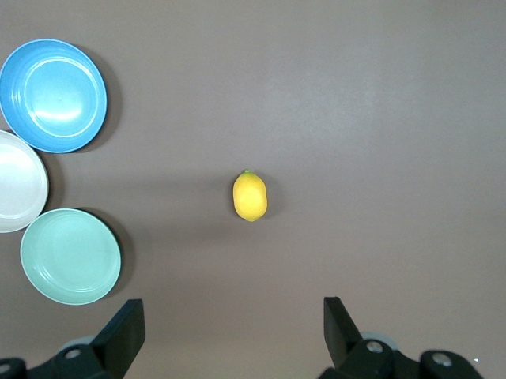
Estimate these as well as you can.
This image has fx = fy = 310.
Q1. What vertical correction in the tool frame aligns the tool tip with the lemon (mm)? Roughly is fine.
A1. Up: 12 millimetres.

Q2. what sideways move puts the gripper in line with the lemon (mm)? Roughly is fine.
A2. Right: 6 millimetres.

Q3. How far past the fingertips, in the pointing direction, is the lemon (mm)? Roughly is fine.
A3. About 364 millimetres.

